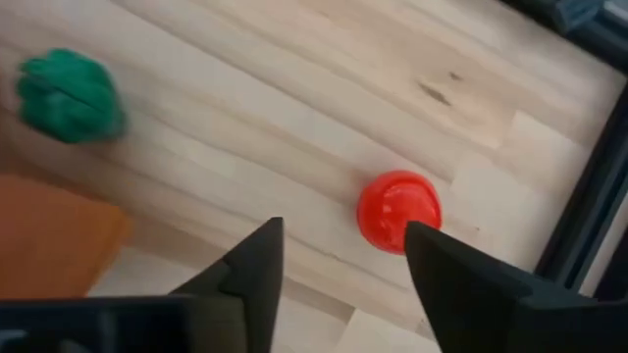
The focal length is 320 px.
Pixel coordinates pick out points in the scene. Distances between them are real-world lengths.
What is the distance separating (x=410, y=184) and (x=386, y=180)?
0.016 m

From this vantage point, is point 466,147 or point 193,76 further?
point 466,147

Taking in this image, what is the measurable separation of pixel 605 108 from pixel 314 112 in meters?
0.234

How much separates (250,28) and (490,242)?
0.240 meters

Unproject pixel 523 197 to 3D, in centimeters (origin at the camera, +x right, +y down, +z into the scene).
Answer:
(16.5, 1.4, 24.7)

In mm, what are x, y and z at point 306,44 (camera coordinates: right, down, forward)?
(-5, -97, 226)

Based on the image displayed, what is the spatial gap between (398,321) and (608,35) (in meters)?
0.262

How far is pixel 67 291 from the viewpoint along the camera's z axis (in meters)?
0.123

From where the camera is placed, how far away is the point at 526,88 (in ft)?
0.802

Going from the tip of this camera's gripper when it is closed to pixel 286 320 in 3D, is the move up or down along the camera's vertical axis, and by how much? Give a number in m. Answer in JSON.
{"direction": "down", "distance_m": 0.084}

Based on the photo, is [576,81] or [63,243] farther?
[576,81]

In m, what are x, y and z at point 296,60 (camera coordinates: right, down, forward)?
(-0.012, -0.086, 0.226)

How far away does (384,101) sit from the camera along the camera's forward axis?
0.765 feet

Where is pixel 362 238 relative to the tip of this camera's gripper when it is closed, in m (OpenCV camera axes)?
(0.025, 0.025, 0.126)

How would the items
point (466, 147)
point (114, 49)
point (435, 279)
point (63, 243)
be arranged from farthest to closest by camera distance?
point (466, 147)
point (114, 49)
point (63, 243)
point (435, 279)

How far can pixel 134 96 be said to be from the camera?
0.216m

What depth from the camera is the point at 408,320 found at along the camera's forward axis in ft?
0.795

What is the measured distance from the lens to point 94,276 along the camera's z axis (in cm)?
13.4

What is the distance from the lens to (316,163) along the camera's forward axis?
0.754ft

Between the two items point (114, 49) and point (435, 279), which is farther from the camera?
point (114, 49)

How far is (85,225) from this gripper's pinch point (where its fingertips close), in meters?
0.122

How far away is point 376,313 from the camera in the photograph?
23.9cm

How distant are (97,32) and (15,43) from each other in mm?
51

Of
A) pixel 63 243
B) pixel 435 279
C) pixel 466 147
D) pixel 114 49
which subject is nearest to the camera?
pixel 435 279

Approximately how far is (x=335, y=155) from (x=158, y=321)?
0.201m

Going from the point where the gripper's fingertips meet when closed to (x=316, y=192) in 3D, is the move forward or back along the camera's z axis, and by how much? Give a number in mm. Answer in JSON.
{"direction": "forward", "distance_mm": 121}

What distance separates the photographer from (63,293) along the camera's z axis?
0.399 ft
